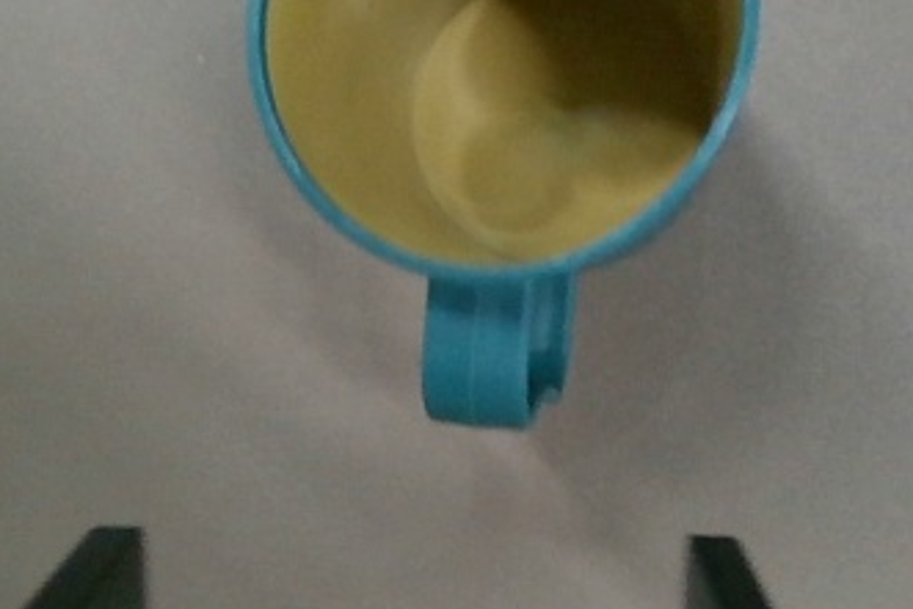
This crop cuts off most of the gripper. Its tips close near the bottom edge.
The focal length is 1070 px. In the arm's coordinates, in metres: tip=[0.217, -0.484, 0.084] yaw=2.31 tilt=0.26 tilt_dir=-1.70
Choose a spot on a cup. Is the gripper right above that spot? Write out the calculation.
Cup: at (503, 12)
Going straight down, the gripper lands at: (508, 504)
Gap right in the image ~ 0.003 m
Gap up in the image ~ 0.119 m
Image right, in the arm's axes = (cos(yaw), sin(yaw)) = (cos(2.31), sin(2.31)) = (-0.674, 0.739)
Image up, in the arm's axes = (-sin(yaw), cos(yaw)) = (-0.739, -0.674)
Move = gap right * image right + gap up * image up = 0.003 * (-0.674, 0.739) + 0.119 * (-0.739, -0.674) = (-0.090, -0.078) m
New position = tip + move = (0.217, -0.484) + (-0.090, -0.078) = (0.127, -0.562) m
Distance to move = sqrt((-0.090)**2 + (-0.078)**2) = 0.119 m
Lined up (within 0.02 m)? 0.119 >= 0.02, so no
